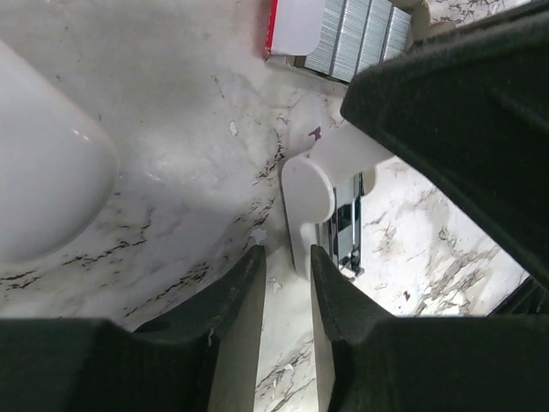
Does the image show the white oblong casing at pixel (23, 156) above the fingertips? yes
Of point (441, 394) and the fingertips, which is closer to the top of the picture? the fingertips
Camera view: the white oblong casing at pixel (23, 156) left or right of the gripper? left
